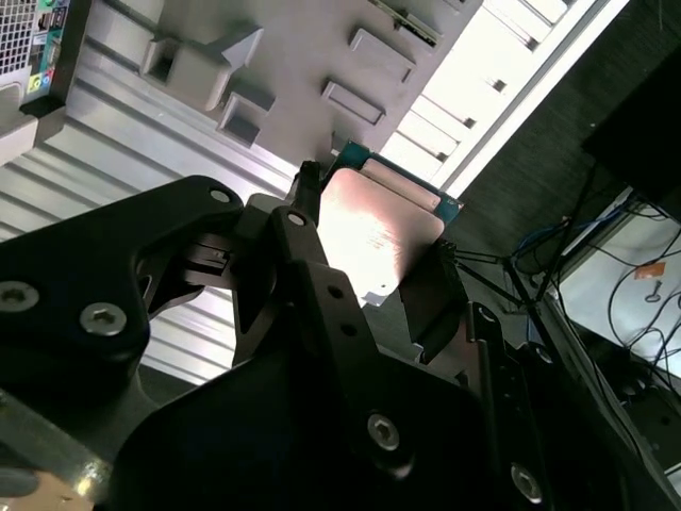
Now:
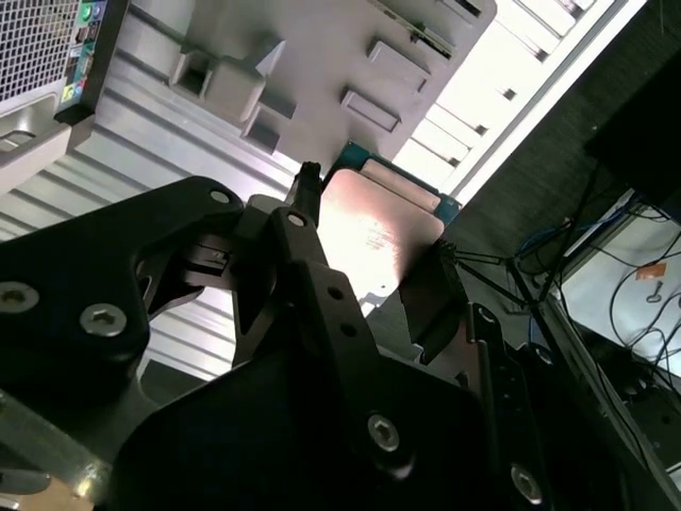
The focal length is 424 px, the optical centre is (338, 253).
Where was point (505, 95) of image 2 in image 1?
[495, 86]
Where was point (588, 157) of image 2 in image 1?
[586, 154]
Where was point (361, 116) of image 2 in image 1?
[343, 108]
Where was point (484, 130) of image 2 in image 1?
[473, 123]
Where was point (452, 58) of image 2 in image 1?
[437, 46]
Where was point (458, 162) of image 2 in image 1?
[446, 157]
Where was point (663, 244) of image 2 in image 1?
[662, 243]
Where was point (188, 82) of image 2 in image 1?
[160, 71]
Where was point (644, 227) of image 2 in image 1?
[643, 225]
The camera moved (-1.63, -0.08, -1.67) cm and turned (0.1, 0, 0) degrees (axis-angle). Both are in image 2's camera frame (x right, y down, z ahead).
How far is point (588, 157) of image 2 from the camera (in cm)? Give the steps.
In image 1: (586, 154)
Lens distortion: small
Corrected for the turn = (586, 154) rotated by (-0.1, 0, 0) degrees = (586, 155)
Shift in x = 586 - 588 = -2 px, too small to triangulate
Depth: about 128.5 cm
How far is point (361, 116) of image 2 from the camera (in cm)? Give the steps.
In image 1: (343, 108)
Lens distortion: small
Corrected for the turn = (343, 108) rotated by (-0.1, 0, 0) degrees = (343, 109)
Shift in x = 343 - 361 = -18 px
Pixels from centre = 343 - 338 = 5 px
Depth = (focal length * move right - pixels from centre * move ahead) / shift = (424 * (-1.63) - 5 * (-1.67)) / (-18) = (-691.12 - (-8.35)) / (-18) = -682.77 / (-18) = 37.9 cm
